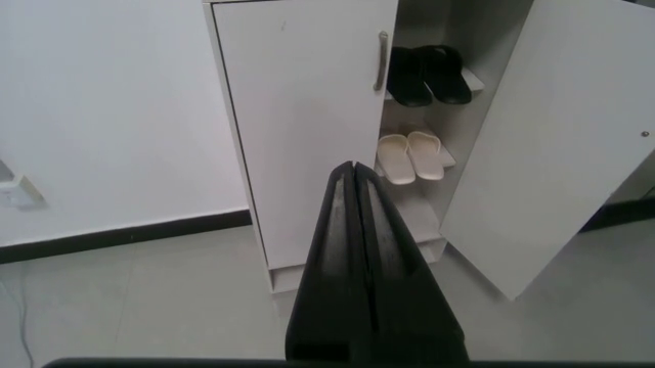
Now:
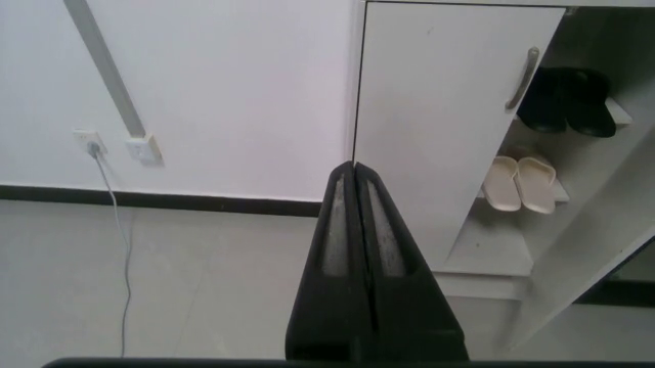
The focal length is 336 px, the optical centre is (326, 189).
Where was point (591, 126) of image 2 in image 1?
[453, 95]
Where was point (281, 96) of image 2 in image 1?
[167, 110]
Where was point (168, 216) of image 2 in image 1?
[68, 261]
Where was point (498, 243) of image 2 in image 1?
[409, 214]
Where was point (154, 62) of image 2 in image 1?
[1, 94]
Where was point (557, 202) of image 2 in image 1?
[445, 168]
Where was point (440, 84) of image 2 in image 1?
[307, 76]
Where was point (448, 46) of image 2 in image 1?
[304, 39]
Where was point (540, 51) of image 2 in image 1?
[389, 34]
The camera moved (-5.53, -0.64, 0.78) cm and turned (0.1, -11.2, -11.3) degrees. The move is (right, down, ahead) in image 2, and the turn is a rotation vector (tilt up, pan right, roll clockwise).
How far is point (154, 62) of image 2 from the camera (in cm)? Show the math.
Match in image 1: (1, 94)
Lens distortion: small
With the camera's turn undone = (1, 94) rotated by (-0.1, 11.2, 11.3) degrees = (129, 61)
Shift in x = 129 - 154 = -25 px
Pixels from centre = 129 - 326 = -197 px
Depth = (focal length × move right - pixels from centre × move ahead) / shift = (336 × (-5.53) - (-197) × 0.78) / (-25) = (-1858.08 - (-153.66)) / (-25) = -1704.42 / (-25) = 68.2 cm
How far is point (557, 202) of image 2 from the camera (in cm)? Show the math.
Match in image 1: (445, 168)
Lens distortion: small
With the camera's turn undone = (445, 168) rotated by (-0.1, 11.2, 11.3) degrees = (527, 199)
Shift in x = 527 - 557 = -30 px
Pixels from centre = 527 - 326 = 201 px
Depth = (focal length × move right - pixels from centre × move ahead) / shift = (336 × (-5.53) - 201 × 0.78) / (-30) = (-1858.08 - 156.78) / (-30) = -2014.86 / (-30) = 67.2 cm
